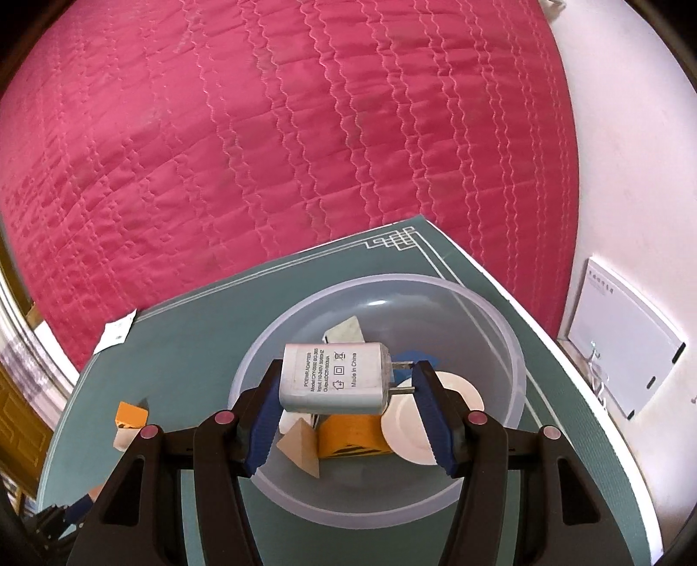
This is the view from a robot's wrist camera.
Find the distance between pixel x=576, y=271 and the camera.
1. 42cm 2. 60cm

2

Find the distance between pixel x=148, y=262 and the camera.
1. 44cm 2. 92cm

1

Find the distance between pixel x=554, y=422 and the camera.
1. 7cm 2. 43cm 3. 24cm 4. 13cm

4

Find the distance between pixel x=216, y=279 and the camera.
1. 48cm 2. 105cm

1

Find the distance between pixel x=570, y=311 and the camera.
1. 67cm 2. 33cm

1

